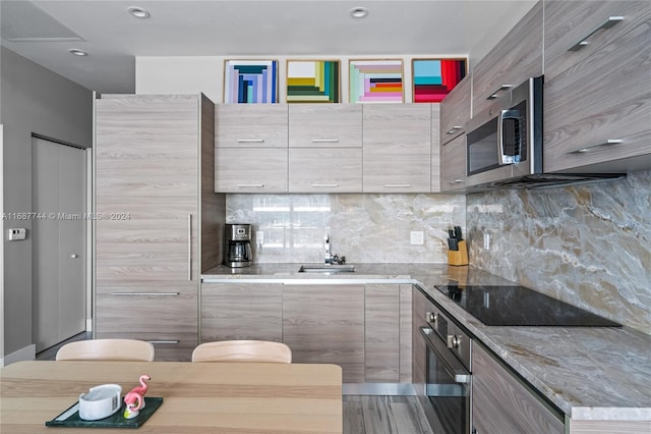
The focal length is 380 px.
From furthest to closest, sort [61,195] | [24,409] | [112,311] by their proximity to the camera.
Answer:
[61,195], [112,311], [24,409]

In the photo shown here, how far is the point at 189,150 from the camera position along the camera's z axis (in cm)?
267

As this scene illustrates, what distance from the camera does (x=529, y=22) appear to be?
5.26 ft

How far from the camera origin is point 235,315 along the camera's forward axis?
2.67 meters

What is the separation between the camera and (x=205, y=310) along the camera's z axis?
8.76 feet

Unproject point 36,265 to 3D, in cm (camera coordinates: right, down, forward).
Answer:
(-274, 46, 356)

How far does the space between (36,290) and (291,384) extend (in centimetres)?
350

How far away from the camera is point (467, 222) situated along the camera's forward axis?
10.5ft

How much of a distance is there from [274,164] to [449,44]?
168 cm

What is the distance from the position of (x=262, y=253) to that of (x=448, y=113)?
1.86 metres

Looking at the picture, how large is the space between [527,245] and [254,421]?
1.87 metres

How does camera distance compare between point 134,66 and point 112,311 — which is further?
point 134,66

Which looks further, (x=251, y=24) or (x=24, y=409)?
(x=251, y=24)

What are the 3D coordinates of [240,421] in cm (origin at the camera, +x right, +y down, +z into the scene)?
(-23, 56, 104)

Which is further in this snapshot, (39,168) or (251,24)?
(39,168)

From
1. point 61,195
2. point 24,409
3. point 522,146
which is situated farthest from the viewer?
point 61,195

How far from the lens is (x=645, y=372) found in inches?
40.5

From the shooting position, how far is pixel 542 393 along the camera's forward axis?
1010 millimetres

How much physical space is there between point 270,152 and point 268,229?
697 mm

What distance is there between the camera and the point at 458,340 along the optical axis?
5.51 ft

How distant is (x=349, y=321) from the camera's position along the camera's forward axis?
2.67 m

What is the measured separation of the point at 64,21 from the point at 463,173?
293 cm

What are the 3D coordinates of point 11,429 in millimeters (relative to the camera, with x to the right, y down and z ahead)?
(-834, 563, 998)
